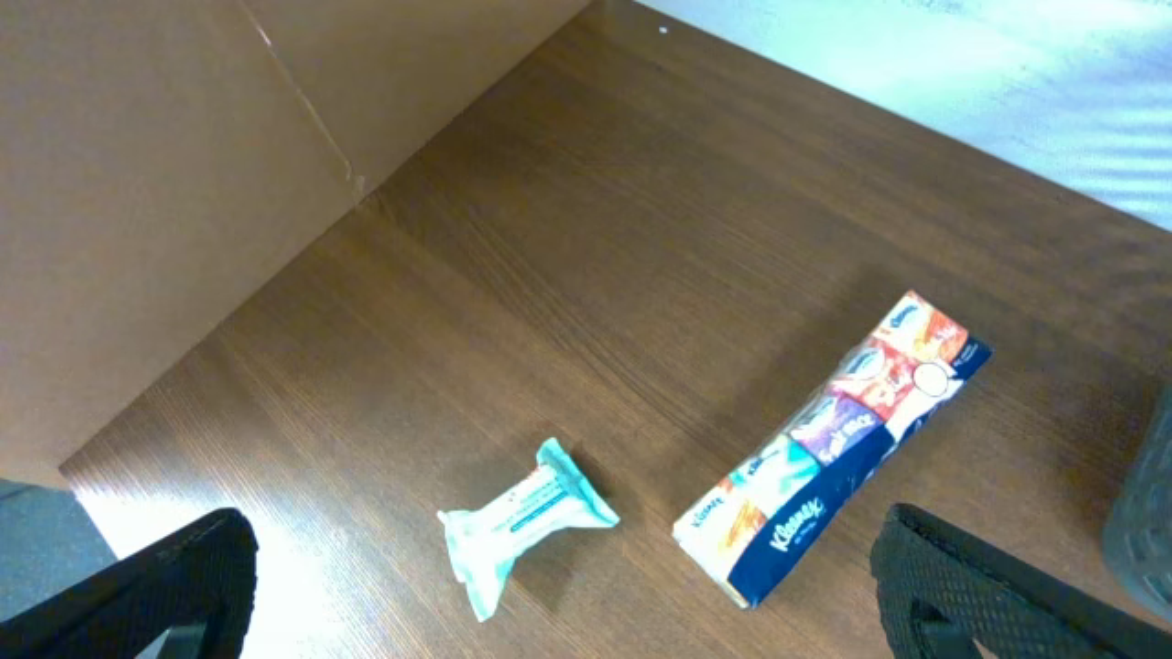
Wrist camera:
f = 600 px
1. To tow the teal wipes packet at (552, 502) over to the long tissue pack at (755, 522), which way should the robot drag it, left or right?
Right.
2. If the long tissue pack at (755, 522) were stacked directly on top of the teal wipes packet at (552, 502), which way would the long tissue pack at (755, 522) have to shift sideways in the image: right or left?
Left.
